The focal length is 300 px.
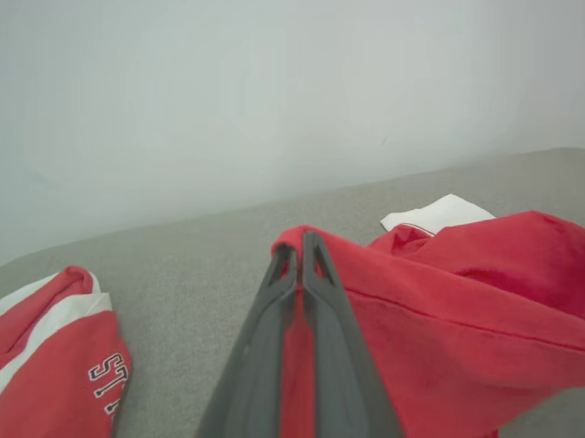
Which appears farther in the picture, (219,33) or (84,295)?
(219,33)

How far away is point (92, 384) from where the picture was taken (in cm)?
18.5

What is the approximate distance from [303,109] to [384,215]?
231 mm

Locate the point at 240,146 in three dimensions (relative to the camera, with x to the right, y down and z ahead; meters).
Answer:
(-0.086, -0.118, 0.485)

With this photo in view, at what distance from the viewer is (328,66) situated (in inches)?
17.75

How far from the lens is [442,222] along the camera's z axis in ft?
1.103

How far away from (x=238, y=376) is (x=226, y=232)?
0.302 metres

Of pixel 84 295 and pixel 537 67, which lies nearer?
pixel 84 295

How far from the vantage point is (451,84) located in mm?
535

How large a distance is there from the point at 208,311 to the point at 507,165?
50.6 cm

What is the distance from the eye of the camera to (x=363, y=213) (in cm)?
36.8

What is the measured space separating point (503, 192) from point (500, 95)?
0.316m

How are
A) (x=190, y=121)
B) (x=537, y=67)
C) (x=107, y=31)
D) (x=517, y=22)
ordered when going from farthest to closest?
(x=537, y=67) → (x=517, y=22) → (x=190, y=121) → (x=107, y=31)

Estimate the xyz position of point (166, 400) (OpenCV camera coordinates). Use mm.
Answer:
(-86, 124, 203)

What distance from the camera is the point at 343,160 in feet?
1.850

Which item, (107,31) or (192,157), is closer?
(107,31)

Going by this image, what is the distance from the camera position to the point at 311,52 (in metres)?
0.431

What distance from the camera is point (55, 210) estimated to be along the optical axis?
0.454m

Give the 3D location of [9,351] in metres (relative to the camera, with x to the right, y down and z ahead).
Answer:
(-0.206, 0.097, 0.210)

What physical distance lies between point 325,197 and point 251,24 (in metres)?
0.254

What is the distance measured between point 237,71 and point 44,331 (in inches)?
14.68

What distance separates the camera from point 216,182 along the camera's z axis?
509 mm

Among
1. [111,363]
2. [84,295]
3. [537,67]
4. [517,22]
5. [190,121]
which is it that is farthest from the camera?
[537,67]
